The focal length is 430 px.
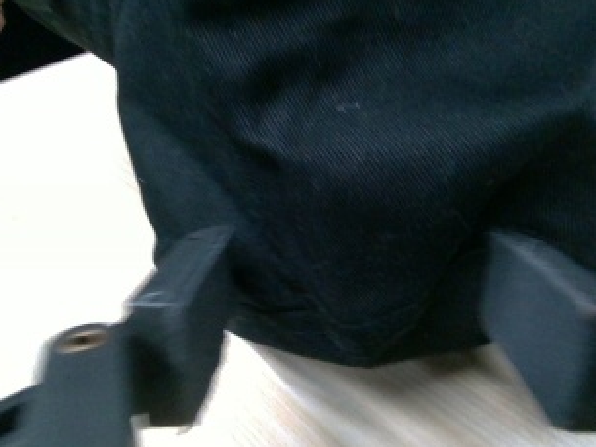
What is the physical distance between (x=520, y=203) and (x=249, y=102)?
62 mm

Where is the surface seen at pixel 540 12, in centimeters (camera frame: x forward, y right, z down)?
(8.6, 5.0, -4.4)

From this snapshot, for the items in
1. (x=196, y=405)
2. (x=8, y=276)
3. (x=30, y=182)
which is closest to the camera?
(x=196, y=405)

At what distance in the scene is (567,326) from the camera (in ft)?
0.217

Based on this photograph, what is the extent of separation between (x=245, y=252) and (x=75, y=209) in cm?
22.8

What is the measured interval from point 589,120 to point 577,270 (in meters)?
0.028

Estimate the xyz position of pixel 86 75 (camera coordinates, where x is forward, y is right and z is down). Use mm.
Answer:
(519, -254, -179)

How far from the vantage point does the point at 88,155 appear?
343 millimetres

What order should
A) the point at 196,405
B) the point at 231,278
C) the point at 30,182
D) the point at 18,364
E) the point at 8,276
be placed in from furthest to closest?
the point at 30,182 > the point at 8,276 > the point at 18,364 > the point at 231,278 > the point at 196,405

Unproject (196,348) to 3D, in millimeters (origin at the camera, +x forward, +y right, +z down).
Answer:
(74, -17, 21)

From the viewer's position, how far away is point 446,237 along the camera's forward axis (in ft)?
0.292

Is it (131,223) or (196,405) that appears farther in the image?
(131,223)

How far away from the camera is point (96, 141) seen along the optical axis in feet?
1.184

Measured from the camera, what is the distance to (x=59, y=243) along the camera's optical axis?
25.4 centimetres

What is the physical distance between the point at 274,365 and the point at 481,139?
0.403 ft

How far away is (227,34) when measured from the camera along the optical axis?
3.60 inches

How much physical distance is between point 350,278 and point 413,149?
0.030 m

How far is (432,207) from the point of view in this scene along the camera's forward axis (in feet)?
0.301

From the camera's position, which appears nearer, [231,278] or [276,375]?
[231,278]

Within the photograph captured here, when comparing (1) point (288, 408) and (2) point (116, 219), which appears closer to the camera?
(1) point (288, 408)

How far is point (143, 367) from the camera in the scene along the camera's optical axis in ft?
0.227

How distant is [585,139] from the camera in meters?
0.078
